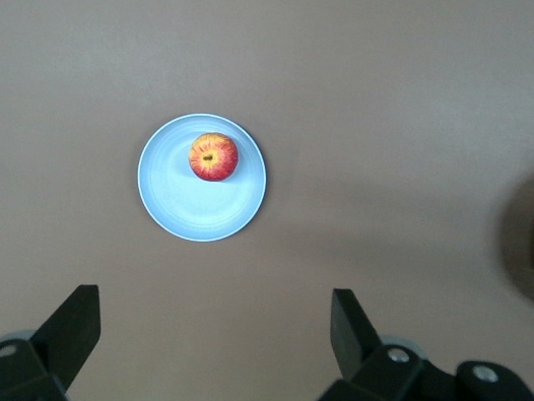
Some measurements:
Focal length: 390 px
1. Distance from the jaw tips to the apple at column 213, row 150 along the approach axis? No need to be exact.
16 inches
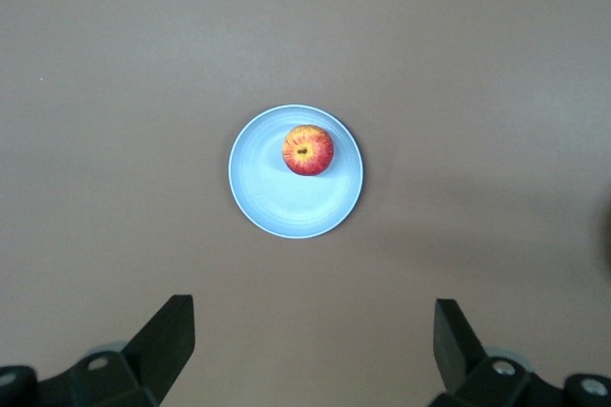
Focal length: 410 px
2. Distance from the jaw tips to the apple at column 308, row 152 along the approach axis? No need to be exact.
16 inches
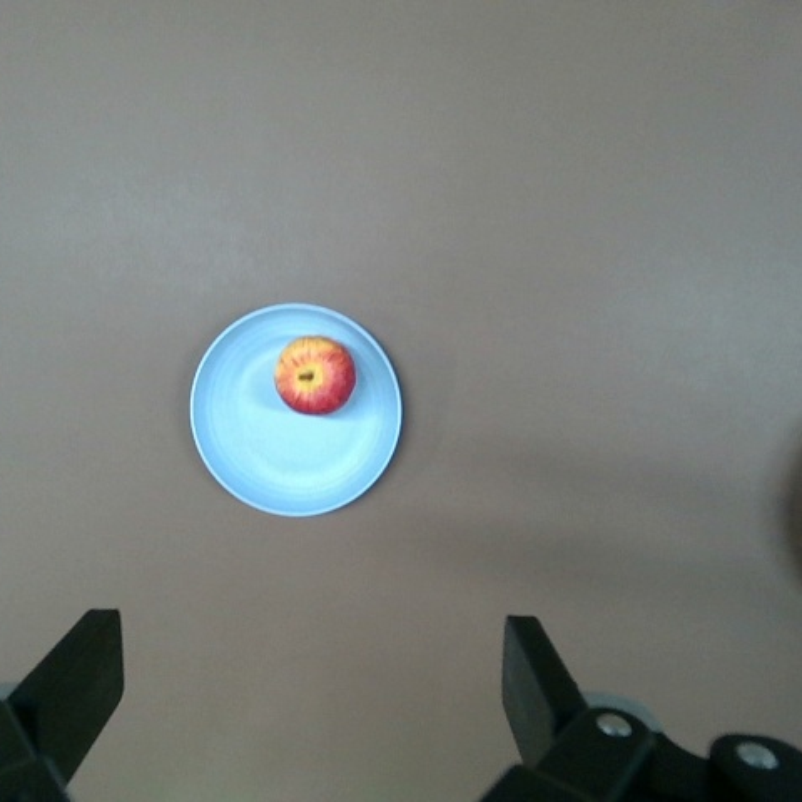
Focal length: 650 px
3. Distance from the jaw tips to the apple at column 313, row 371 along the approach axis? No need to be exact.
16 inches
